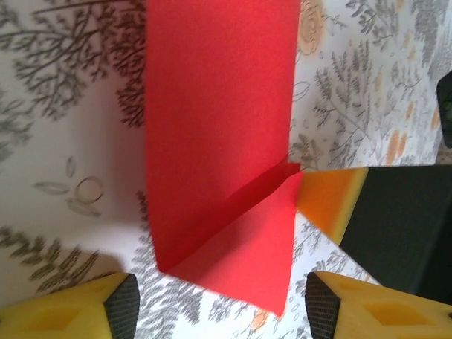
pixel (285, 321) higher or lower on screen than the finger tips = lower
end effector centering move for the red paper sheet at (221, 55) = 0.0 centimeters to the left, then 6.7 centimeters up
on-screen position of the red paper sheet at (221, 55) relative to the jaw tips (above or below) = above
